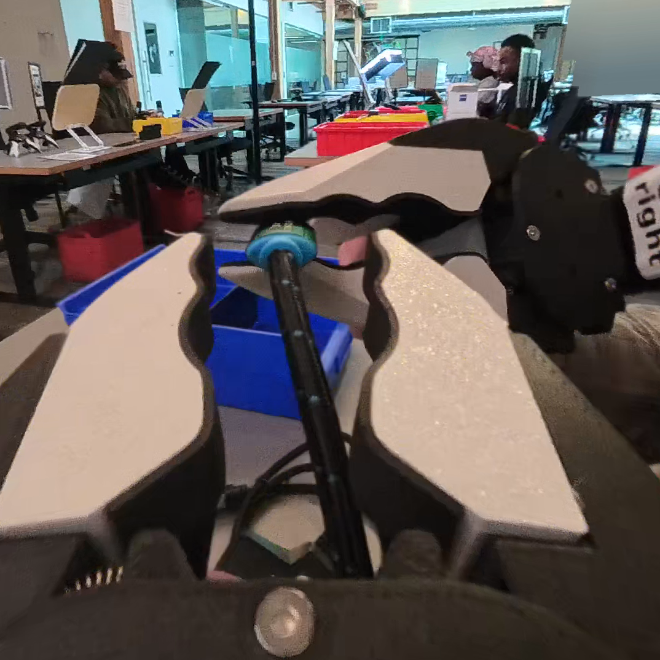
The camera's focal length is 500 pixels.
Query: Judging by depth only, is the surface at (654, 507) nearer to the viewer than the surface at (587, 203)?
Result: Yep.
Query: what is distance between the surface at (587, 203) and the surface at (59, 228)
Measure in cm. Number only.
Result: 418.7
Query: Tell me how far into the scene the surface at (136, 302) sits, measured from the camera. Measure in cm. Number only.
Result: 9.6
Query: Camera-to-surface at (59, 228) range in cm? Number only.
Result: 365.4
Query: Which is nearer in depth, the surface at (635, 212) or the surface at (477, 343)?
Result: surface at (477, 343)
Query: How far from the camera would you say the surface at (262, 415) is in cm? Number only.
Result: 51.2
